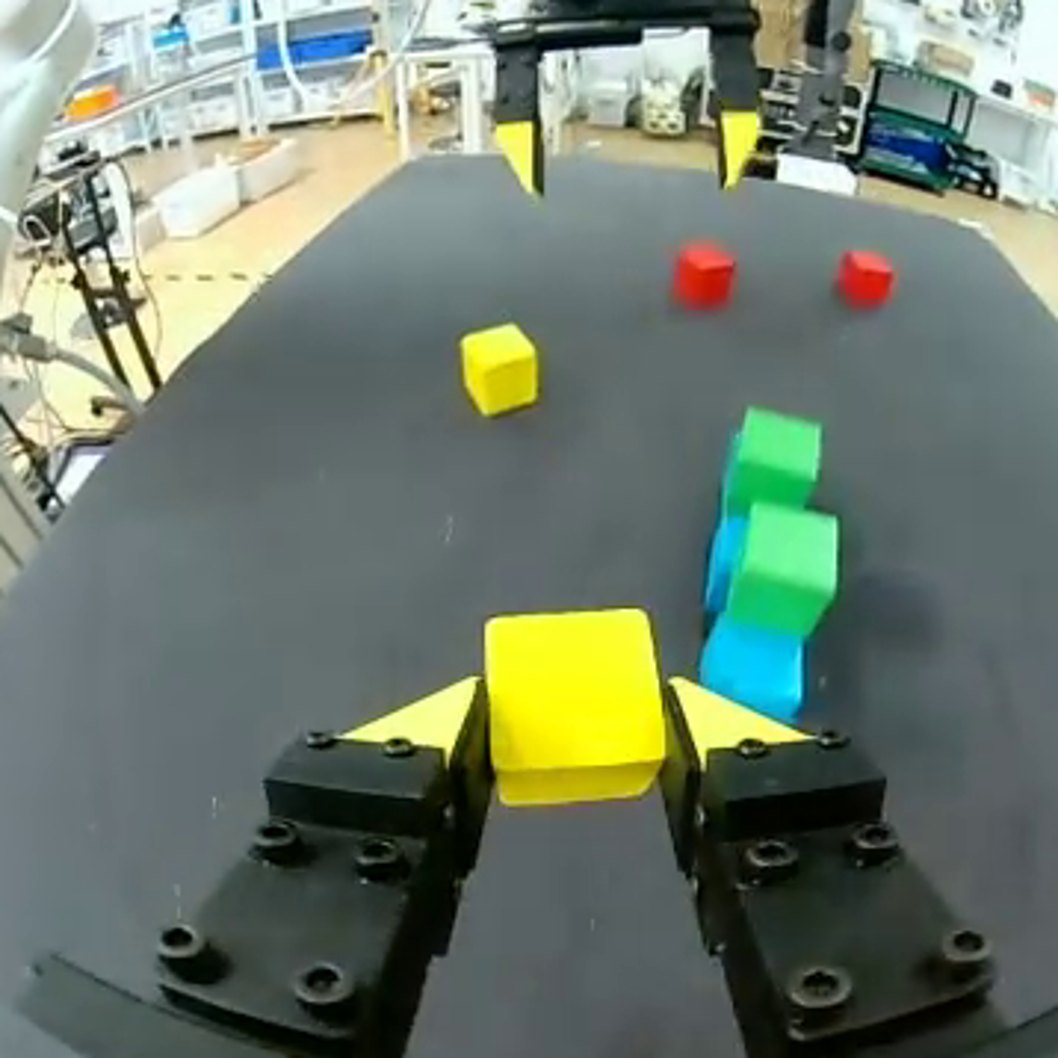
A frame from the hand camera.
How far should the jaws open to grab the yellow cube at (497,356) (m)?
I'd estimate 0.037 m.
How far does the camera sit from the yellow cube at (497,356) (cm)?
About 30.3 cm.
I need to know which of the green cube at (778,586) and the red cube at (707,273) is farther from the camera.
Looks like the red cube.
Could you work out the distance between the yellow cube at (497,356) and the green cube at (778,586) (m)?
Somewhere around 0.183 m.
